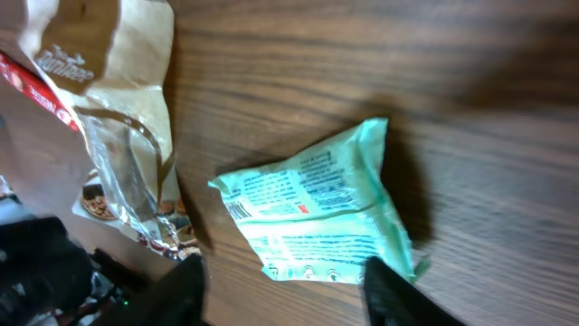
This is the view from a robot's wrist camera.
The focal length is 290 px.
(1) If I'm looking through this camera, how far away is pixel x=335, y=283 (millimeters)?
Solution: 194 mm
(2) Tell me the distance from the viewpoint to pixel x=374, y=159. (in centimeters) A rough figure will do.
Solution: 11 cm
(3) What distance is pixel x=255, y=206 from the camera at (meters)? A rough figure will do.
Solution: 0.16 m
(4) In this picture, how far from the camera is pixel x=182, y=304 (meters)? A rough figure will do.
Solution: 0.07 m
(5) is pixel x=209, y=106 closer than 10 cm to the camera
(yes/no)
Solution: no
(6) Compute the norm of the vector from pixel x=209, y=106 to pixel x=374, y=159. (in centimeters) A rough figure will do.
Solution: 11 cm
